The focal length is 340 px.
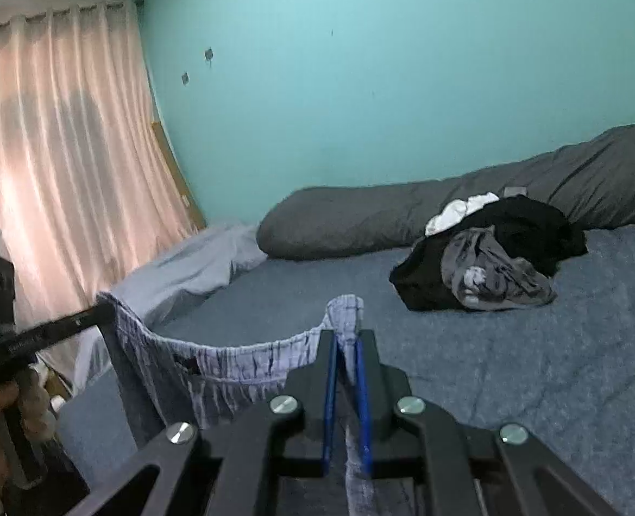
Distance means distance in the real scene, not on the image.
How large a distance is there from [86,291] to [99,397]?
1.033m

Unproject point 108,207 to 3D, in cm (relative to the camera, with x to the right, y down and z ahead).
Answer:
(-128.8, -30.4, 174.8)

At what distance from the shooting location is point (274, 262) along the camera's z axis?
1.520 meters

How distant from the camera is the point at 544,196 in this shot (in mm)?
820

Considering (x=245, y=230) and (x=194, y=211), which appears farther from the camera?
(x=194, y=211)

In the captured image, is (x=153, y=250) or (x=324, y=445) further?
(x=153, y=250)

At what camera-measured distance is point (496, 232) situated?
2.376 feet

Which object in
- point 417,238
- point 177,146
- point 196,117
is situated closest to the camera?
point 417,238

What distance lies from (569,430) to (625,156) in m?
0.854

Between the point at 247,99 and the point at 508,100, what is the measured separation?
1.281m

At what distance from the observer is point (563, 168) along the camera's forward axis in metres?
0.812

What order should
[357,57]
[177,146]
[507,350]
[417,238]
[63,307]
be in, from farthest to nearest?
[177,146] > [63,307] > [357,57] > [417,238] > [507,350]

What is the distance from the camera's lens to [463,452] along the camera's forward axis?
0.193 ft

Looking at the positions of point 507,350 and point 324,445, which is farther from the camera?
point 507,350

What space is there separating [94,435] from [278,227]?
1.072m

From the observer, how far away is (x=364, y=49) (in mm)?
1203

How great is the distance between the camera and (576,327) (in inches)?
19.56

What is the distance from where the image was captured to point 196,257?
166.2 cm

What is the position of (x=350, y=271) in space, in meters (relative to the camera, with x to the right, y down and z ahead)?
(0.111, 0.048, 1.141)

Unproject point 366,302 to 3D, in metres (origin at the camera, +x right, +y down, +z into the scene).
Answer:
(0.136, 0.123, 0.914)

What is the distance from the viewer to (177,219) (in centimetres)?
218.2

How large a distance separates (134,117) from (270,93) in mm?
1069

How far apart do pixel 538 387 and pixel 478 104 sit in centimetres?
104.7
